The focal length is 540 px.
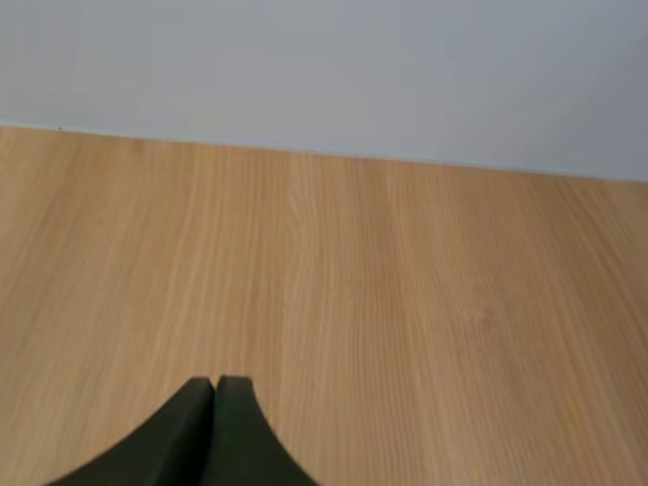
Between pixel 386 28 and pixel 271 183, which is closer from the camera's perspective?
pixel 386 28

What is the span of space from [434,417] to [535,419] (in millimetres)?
63

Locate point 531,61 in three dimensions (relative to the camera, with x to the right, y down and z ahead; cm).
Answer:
(15.6, -13.7, 42.3)

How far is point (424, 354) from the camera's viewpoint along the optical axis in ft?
1.17

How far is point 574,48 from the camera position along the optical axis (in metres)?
0.41

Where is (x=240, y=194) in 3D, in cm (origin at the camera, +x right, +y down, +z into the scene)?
(-6.8, -3.9, 43.3)

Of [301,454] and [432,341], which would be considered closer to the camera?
[301,454]

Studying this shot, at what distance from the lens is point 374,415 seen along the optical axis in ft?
1.05

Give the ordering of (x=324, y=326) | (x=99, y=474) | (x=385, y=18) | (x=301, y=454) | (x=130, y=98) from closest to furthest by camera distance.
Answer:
(x=99, y=474) → (x=301, y=454) → (x=324, y=326) → (x=385, y=18) → (x=130, y=98)

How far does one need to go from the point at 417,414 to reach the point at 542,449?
0.244ft

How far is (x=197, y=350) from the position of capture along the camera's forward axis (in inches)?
13.06

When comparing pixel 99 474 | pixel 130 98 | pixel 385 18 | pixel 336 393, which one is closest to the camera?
pixel 99 474

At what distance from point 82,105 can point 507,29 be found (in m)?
0.34

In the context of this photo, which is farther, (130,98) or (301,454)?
(130,98)

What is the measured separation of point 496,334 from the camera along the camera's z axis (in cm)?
37.5

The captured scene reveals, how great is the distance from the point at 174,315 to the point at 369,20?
0.819 feet

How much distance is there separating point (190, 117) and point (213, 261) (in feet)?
0.46

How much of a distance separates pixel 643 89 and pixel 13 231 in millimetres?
492

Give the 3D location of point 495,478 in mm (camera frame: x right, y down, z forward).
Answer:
(95, 132, 306)

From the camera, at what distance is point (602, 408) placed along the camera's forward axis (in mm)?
347

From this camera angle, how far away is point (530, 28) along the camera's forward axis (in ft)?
1.32

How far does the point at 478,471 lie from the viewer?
307 mm

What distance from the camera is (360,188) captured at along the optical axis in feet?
1.50
